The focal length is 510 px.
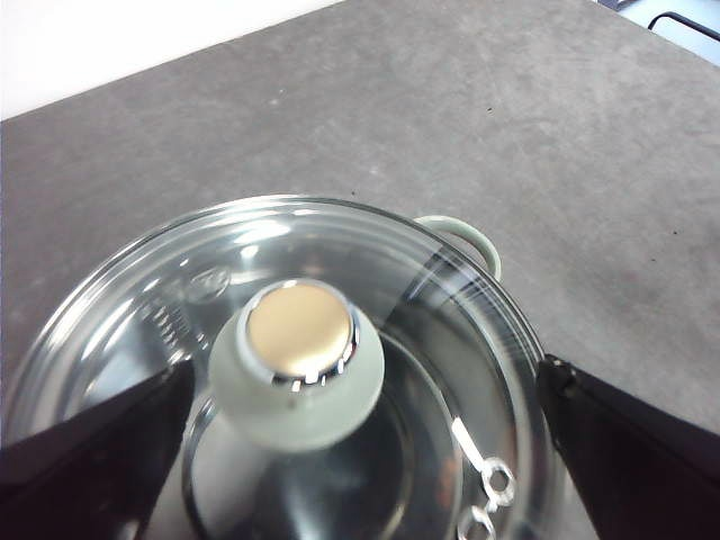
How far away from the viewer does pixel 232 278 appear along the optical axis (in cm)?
29.7

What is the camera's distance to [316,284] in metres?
0.21

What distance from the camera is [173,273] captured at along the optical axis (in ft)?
0.92

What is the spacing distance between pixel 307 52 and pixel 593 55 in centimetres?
39.5

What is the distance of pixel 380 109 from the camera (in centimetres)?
59.8

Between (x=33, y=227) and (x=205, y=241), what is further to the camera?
(x=33, y=227)

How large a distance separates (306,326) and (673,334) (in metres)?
0.38

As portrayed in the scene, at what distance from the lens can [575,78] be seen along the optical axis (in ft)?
2.22

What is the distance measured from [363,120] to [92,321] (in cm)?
40.5

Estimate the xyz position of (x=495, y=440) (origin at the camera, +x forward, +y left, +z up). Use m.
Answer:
(0.265, -0.066, -0.088)

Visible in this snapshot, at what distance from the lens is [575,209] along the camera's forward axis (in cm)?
52.7

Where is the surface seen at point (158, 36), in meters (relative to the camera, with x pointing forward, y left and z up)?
(0.589, 0.241, 0.269)

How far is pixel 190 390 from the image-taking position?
0.13 m

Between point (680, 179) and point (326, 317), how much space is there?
1.739 ft

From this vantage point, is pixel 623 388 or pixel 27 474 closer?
pixel 27 474

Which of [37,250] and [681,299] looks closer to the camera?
[37,250]

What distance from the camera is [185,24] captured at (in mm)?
603
